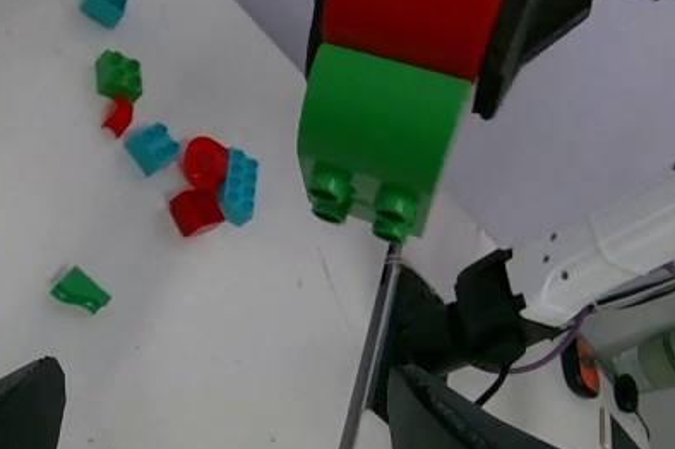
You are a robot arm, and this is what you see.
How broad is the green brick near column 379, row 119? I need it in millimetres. 31 millimeters
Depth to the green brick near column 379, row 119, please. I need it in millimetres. 135 millimeters
